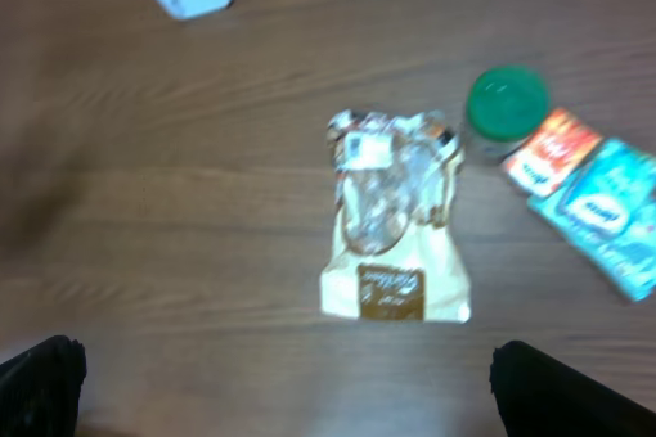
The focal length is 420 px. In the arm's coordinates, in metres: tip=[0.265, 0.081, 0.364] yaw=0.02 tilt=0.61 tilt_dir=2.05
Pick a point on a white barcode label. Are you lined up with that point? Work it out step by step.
White barcode label: pixel (368, 147)
Going straight down, the gripper lands at: (399, 280)
Offset right in the picture ≈ -0.029 m
Offset up in the picture ≈ 0.140 m
Picture right, in the arm's axes = (cos(yaw), sin(yaw)) = (cos(0.02), sin(0.02)) = (1.000, 0.020)
Picture up, in the arm's axes = (-sin(yaw), cos(yaw)) = (-0.020, 1.000)
Move = offset right × picture right + offset up × picture up = -0.029 × (1.000, 0.020) + 0.140 × (-0.020, 1.000) = (-0.032, 0.139) m
New position = tip + move = (0.265, 0.081) + (-0.032, 0.139) = (0.233, 0.220) m
Length of the move = √((-0.032)² + 0.139²) = 0.143 m
Lined up (within 0.02 m)? 0.143 ≥ 0.02, so no
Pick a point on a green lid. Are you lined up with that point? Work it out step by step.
Green lid: pixel (508, 102)
Going straight down, the gripper lands at: (399, 280)
Offset right in the picture ≈ 0.099 m
Offset up in the picture ≈ 0.158 m
Picture right, in the arm's axes = (cos(yaw), sin(yaw)) = (cos(0.02), sin(0.02)) = (1.000, 0.020)
Picture up, in the arm's axes = (-sin(yaw), cos(yaw)) = (-0.020, 1.000)
Move = offset right × picture right + offset up × picture up = 0.099 × (1.000, 0.020) + 0.158 × (-0.020, 1.000) = (0.096, 0.160) m
New position = tip + move = (0.265, 0.081) + (0.096, 0.160) = (0.361, 0.241) m
Length of the move = √(0.096² + 0.160²) = 0.187 m
Lined up (within 0.02 m)? 0.187 ≥ 0.02, so no
